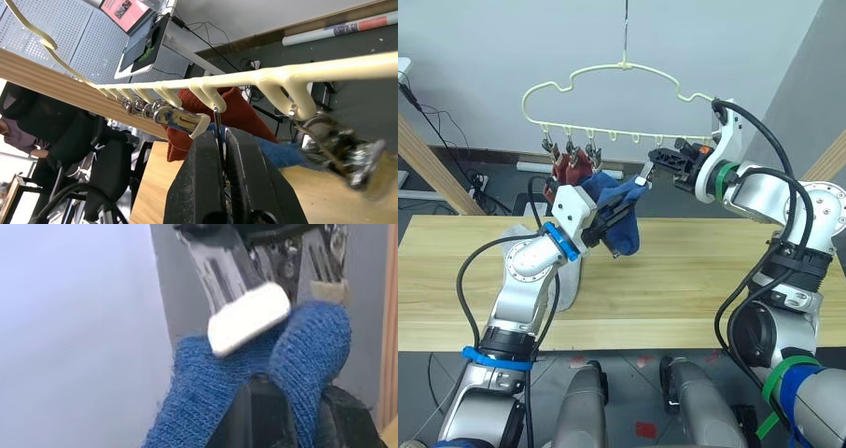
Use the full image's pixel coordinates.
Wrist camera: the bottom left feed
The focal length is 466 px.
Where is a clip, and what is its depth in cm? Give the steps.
Position in the image: (248, 314)
Endpoints: (224, 228), (253, 337)
Span in pixels = √((253 − 224)² + (337 − 228)²) = 113 px
Real span ≈ 2.9 cm
Depth = focal length × real span ÷ span in pixels = 466 × 2.9 ÷ 113 = 12.0 cm
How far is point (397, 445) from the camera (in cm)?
44.6
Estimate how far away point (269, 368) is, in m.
0.094
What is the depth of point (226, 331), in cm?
12.0
